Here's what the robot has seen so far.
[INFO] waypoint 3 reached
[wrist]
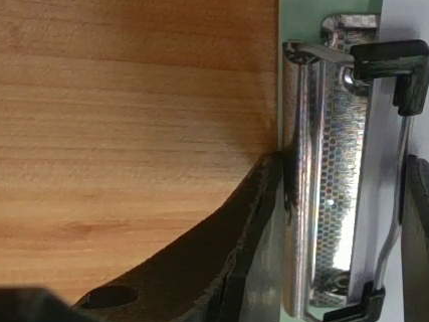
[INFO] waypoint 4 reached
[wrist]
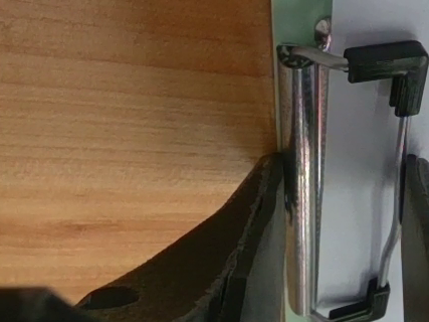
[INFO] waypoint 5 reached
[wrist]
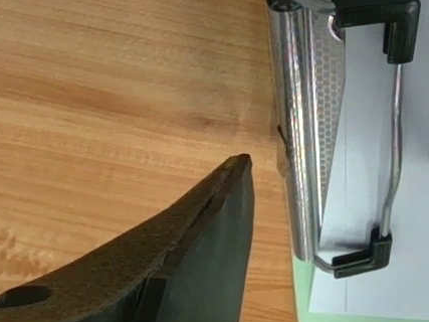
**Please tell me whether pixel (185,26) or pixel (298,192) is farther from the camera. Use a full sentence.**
Of pixel (185,26) and pixel (298,192), the one sitting further away is pixel (298,192).

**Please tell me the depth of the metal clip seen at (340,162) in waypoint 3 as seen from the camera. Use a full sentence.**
The z-distance from the camera to the metal clip seen at (340,162) in waypoint 3 is 5.5 inches.

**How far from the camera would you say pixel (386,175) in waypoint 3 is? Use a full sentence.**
Pixel (386,175) in waypoint 3 is at a depth of 5.8 inches.

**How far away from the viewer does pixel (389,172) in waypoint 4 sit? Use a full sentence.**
Pixel (389,172) in waypoint 4 is at a depth of 6.0 inches.

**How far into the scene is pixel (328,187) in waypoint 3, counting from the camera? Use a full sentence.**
From the lens, pixel (328,187) in waypoint 3 is about 5.7 inches away.

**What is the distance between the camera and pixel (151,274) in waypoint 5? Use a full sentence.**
Pixel (151,274) in waypoint 5 lies at roughly 3.4 inches from the camera.

